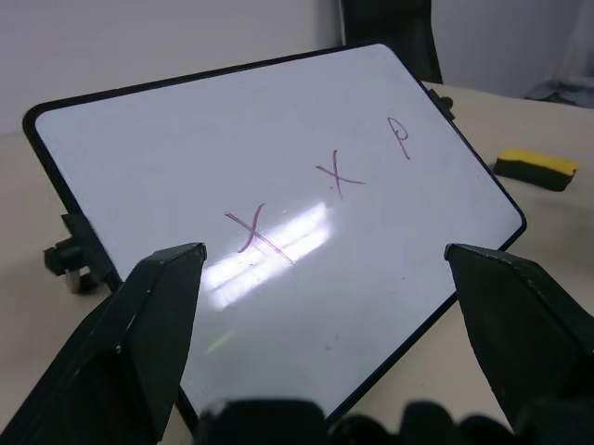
whats closer to the camera point (x=383, y=243) or point (x=473, y=188)
Tell me briefly. Between point (x=383, y=243) and point (x=473, y=188), the one that comes first in depth is point (x=383, y=243).
Out of point (x=95, y=333) and point (x=345, y=409), which is closer in? Tell me briefly. Checking point (x=95, y=333) against point (x=345, y=409), the one with less depth is point (x=95, y=333).
How far does point (x=288, y=108) lie from the point of view of this shot? Measure in metres. Tell me briefly. In this image, the depth of point (x=288, y=108) is roughly 0.245 m.
Check whether the distance from the camera to point (x=391, y=124) is below 0.1 m. Reply YES or NO. NO.
